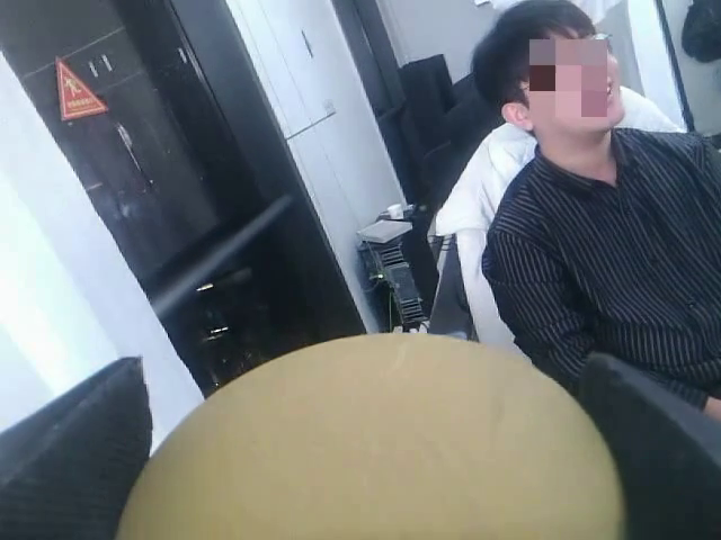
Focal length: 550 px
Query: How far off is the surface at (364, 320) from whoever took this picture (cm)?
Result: 264.7 cm
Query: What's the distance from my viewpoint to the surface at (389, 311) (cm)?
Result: 286.0 cm
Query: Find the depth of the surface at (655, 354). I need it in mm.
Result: 945 mm
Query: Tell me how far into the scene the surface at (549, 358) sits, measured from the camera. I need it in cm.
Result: 101.1 cm
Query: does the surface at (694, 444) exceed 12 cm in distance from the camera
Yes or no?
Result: no
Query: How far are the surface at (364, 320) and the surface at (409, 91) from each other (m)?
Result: 1.477 m
